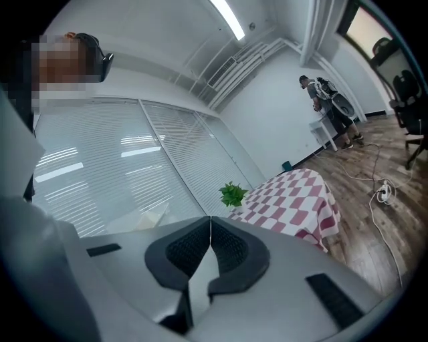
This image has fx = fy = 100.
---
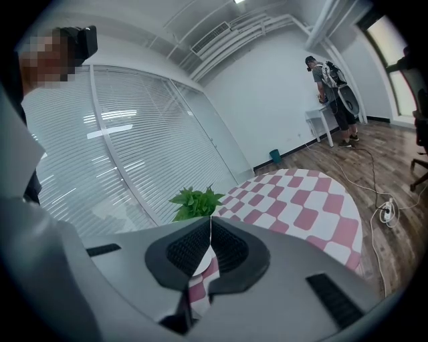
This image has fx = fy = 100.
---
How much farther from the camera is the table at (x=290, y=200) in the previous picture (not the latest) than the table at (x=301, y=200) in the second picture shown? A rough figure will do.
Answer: 16 cm
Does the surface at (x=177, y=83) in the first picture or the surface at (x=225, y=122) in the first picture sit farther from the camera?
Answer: the surface at (x=225, y=122) in the first picture
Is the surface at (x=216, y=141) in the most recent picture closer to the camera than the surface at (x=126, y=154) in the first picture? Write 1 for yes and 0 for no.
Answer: 0
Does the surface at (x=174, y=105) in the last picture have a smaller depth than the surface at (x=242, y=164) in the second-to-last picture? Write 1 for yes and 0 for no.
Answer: 1
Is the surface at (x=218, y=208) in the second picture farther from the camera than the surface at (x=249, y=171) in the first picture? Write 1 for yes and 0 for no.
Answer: 0
